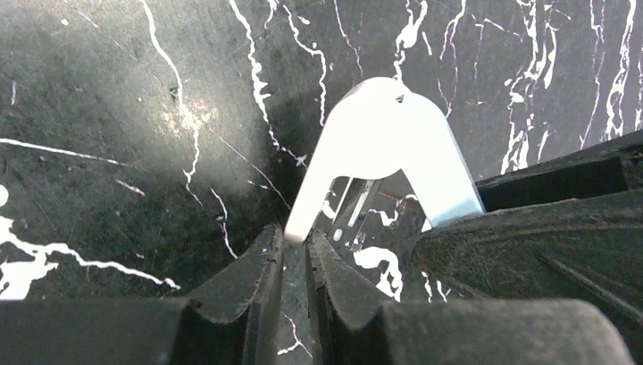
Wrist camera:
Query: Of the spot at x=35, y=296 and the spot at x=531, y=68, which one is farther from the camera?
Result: The more distant is the spot at x=531, y=68.
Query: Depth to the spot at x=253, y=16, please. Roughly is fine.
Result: Roughly 122 millimeters from the viewpoint.
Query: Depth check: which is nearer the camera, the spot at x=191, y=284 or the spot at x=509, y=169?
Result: It looks like the spot at x=191, y=284 is nearer.
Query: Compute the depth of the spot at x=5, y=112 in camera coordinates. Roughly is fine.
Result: Roughly 91 millimeters from the viewpoint.
